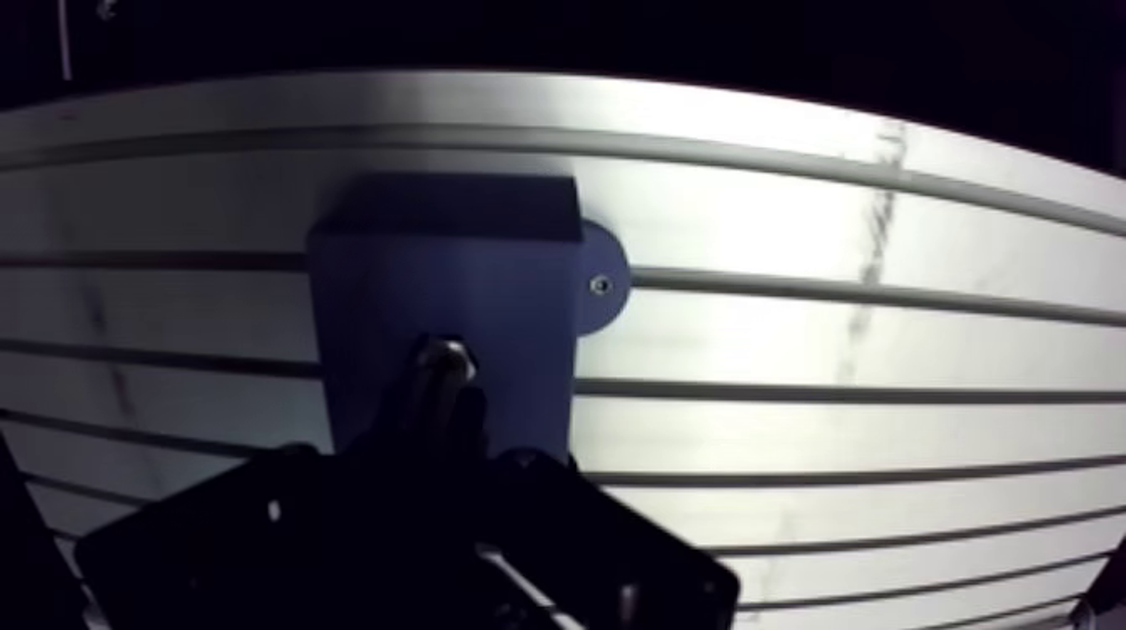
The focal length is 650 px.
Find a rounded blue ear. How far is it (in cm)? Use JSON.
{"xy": [615, 252], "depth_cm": 22.8}
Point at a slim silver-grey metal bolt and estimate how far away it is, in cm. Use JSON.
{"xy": [448, 359], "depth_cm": 17.3}
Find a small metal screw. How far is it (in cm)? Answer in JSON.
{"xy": [600, 285], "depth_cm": 23.6}
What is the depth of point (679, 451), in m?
0.28
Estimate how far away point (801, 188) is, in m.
0.22
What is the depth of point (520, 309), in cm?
17.1
